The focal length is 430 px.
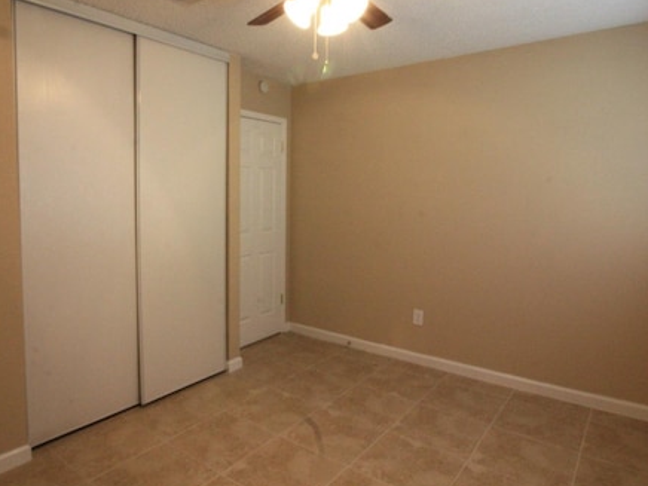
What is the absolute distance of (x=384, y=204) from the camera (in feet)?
12.3

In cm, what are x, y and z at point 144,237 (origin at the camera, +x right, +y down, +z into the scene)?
(-117, -4, 262)

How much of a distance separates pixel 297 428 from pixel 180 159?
74.5 inches

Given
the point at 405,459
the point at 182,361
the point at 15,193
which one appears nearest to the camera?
the point at 15,193

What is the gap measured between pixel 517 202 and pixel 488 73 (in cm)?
96

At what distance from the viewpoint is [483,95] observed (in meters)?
3.25

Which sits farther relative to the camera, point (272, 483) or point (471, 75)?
point (471, 75)

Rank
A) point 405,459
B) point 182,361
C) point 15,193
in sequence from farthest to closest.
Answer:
point 182,361 > point 405,459 > point 15,193

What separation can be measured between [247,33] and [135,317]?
78.6 inches

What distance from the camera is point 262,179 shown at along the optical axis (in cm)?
394

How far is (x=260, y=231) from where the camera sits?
3.96 metres

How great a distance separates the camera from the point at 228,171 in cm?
316

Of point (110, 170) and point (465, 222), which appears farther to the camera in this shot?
point (465, 222)

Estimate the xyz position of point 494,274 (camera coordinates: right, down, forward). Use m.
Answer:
(1.22, 0.22, 3.34)

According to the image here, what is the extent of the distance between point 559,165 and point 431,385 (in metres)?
1.77

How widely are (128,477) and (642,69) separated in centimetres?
369

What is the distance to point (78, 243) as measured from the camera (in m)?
2.27

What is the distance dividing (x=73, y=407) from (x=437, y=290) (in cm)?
271

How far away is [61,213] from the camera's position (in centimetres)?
218

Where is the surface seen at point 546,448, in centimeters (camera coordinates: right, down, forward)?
(121, 113, 259)

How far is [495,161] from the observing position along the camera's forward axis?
3258mm

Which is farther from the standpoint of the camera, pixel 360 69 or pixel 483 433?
pixel 360 69

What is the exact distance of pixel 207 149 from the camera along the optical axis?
2.99 metres
